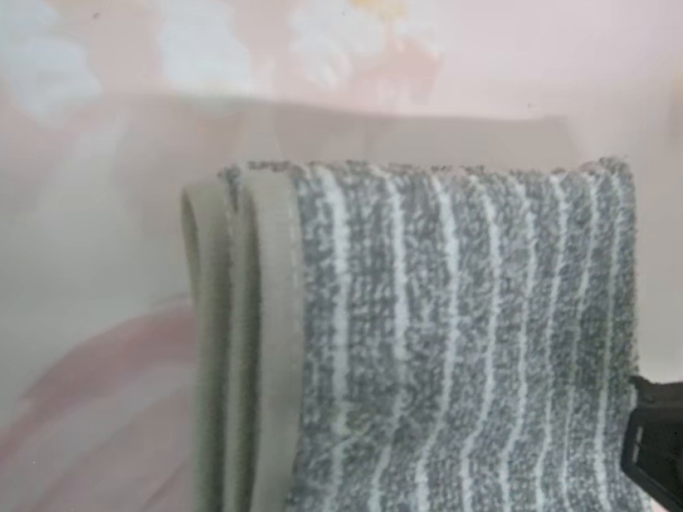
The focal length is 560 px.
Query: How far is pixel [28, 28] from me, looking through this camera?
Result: about 14.6 cm
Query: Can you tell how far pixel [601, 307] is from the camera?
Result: about 13.9 cm
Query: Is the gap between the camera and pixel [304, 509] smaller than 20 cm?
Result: yep
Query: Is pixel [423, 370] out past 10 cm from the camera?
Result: yep
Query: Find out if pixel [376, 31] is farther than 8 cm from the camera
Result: yep
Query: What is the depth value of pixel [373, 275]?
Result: about 11.4 cm
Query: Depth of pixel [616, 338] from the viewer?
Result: about 14.5 cm
